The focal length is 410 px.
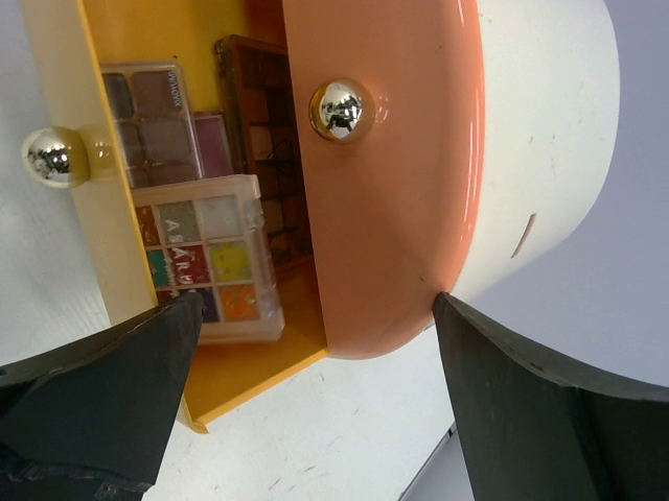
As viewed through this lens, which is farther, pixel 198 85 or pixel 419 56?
pixel 198 85

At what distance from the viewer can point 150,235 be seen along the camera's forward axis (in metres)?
0.17

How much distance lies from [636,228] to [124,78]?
0.42 metres

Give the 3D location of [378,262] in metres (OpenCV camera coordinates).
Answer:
(0.018, 0.002, 0.166)

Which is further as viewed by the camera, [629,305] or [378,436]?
[378,436]

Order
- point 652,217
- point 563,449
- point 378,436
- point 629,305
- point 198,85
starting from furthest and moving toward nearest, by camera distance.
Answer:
point 378,436
point 629,305
point 652,217
point 198,85
point 563,449

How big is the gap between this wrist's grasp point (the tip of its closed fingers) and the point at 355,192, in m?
0.04

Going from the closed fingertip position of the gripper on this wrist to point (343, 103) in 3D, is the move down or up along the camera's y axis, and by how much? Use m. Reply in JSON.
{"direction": "up", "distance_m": 0.071}

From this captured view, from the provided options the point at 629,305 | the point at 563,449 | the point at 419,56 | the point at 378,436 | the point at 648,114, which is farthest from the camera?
the point at 378,436

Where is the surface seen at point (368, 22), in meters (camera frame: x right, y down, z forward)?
(0.011, -0.079, 0.137)

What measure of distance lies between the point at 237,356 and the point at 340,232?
8.1cm

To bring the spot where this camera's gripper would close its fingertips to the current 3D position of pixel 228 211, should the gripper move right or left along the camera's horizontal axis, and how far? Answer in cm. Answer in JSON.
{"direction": "left", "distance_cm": 3.6}

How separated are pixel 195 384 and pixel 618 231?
0.40m

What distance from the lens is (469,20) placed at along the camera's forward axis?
124 millimetres

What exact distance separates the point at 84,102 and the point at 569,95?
19.2 cm

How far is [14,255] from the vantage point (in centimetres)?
25.0

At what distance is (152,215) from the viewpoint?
0.16 meters

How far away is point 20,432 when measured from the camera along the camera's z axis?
6.5cm

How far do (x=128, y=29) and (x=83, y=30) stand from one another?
81 mm

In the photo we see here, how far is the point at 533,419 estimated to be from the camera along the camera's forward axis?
0.252 feet

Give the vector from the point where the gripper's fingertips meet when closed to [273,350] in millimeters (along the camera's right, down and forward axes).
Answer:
(-25, 30, 56)

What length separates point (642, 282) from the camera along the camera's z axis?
39.6 cm

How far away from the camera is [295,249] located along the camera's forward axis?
0.26 m

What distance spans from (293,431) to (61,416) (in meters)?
0.37

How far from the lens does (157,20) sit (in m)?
0.20

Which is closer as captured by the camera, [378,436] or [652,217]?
[652,217]

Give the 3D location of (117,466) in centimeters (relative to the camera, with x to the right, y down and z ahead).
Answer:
(-5.0, 4.8, 9.4)
